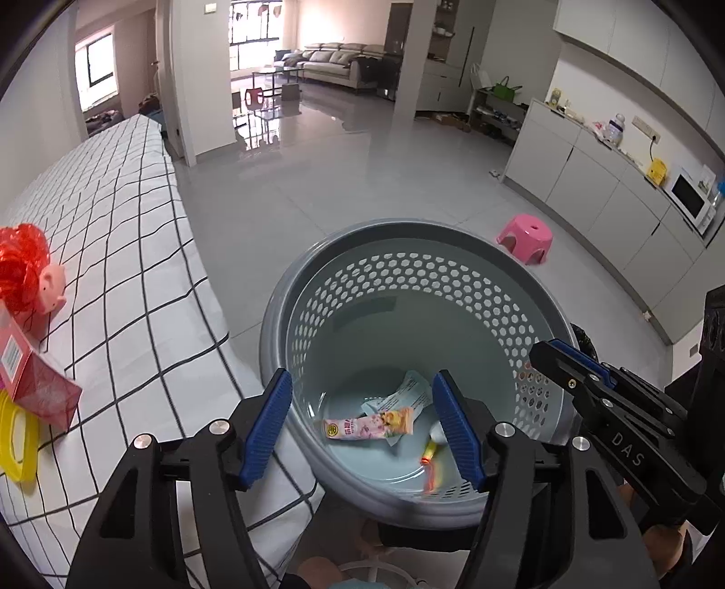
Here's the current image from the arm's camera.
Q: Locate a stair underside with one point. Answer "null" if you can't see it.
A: null
Q: Give a pixel on a pink stool, and its distance along the optical axis in inches. Answer "null" if you can't see it.
A: (x=525, y=235), 50.2 inches
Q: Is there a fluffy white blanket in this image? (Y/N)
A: N
Q: Find the grey perforated basket. Give the pixel, then the depth in inches. Answer "null" if you can't see it.
A: (x=408, y=226), 10.3 inches
Q: Length of the straight line joining the point at (x=226, y=293) and the point at (x=514, y=168) (inches)?
A: 86.9 inches
Q: Please report the distance between the lens and the point at (x=507, y=299). (Unit: inches)
A: 10.6 inches
